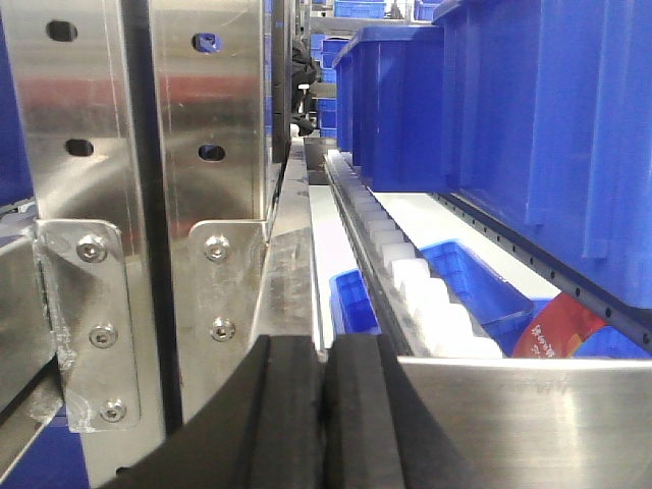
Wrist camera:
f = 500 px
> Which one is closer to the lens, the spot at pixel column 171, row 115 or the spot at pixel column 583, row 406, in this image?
The spot at pixel column 583, row 406
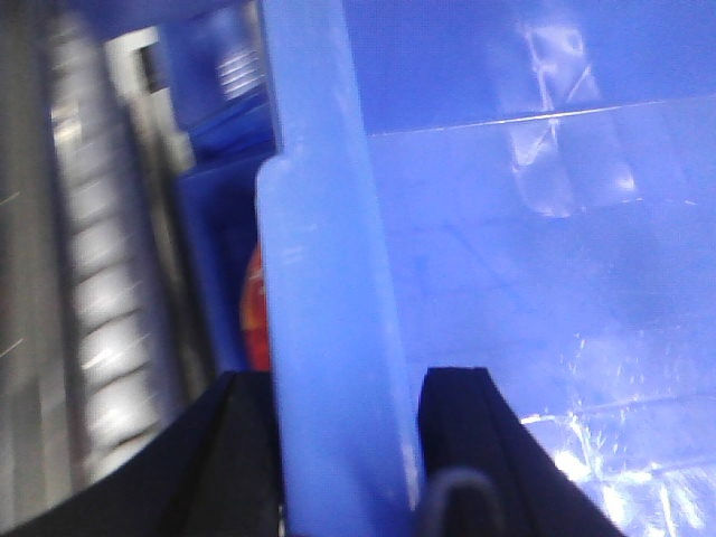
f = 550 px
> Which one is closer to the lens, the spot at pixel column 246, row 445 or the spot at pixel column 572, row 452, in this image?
The spot at pixel column 246, row 445
